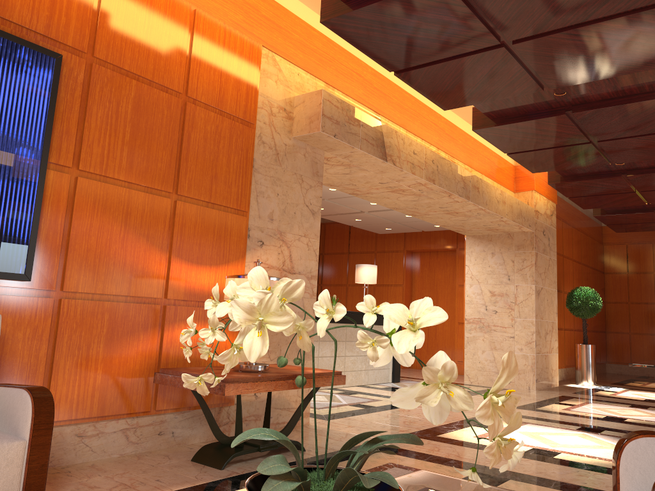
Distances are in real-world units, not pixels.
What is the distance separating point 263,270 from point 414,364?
12256 millimetres

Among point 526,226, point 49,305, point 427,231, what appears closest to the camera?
point 49,305

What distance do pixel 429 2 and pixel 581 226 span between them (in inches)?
453

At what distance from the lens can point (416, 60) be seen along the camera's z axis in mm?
4971

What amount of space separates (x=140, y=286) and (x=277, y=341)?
158 cm

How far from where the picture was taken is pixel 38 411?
2720mm

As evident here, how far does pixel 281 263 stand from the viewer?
5.30 meters

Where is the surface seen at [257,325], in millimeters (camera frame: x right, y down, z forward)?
(-134, 196, 1086)

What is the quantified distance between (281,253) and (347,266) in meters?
8.89

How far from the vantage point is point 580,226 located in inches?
550

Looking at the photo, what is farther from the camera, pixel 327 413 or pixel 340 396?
pixel 340 396

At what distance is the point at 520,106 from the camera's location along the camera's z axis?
6.12m

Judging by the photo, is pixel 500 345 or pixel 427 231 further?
pixel 427 231

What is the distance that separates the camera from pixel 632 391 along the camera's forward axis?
10.4m

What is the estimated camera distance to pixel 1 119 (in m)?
3.33

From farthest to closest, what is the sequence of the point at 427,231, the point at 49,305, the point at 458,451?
the point at 427,231
the point at 458,451
the point at 49,305

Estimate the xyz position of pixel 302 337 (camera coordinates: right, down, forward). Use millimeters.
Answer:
(-51, 240, 1181)

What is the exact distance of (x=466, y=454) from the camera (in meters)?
4.52

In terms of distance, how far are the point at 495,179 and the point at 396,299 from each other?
442 cm

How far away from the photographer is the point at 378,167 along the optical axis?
253 inches

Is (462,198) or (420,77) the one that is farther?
(462,198)

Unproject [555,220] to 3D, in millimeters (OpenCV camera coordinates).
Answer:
(4488, -38, 11154)

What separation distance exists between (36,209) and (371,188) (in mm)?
4694
